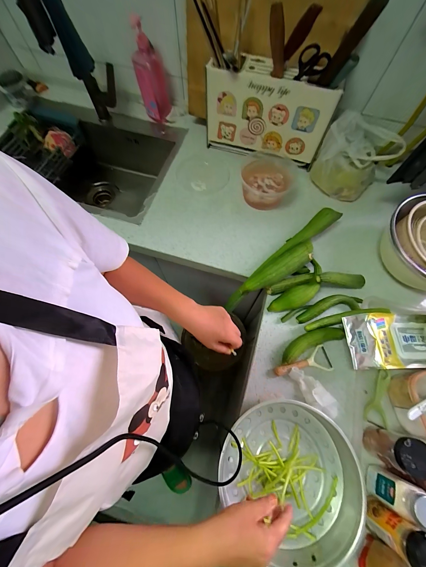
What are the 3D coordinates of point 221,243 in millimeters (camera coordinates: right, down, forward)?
(26, -116, 673)

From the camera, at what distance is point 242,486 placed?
1.483 feet

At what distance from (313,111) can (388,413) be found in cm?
75.4

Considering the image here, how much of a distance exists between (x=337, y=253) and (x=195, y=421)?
1.969ft

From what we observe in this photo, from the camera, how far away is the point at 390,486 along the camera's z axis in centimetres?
40.6

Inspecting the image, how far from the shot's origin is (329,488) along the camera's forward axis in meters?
0.459

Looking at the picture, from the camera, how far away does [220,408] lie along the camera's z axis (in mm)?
1044

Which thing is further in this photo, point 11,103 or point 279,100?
point 11,103

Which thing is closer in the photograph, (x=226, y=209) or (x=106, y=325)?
(x=106, y=325)

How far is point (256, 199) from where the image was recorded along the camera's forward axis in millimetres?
684

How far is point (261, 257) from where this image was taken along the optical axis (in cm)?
66.2

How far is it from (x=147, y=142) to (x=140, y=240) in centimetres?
44.8

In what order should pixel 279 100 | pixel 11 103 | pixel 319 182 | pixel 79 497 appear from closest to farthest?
pixel 79 497 < pixel 279 100 < pixel 319 182 < pixel 11 103

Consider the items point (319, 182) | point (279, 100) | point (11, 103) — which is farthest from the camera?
point (11, 103)

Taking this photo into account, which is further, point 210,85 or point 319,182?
point 319,182

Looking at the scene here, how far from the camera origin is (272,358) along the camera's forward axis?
0.551 meters

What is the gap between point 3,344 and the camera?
0.165 meters

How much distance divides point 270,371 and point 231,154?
0.718 m

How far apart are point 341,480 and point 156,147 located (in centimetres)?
109.9

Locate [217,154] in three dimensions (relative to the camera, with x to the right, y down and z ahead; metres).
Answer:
(0.017, -0.460, 0.817)

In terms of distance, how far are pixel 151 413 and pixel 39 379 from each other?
0.178m

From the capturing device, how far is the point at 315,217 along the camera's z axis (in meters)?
0.643

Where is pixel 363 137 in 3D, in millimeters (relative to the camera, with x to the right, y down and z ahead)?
(424, -411, 649)
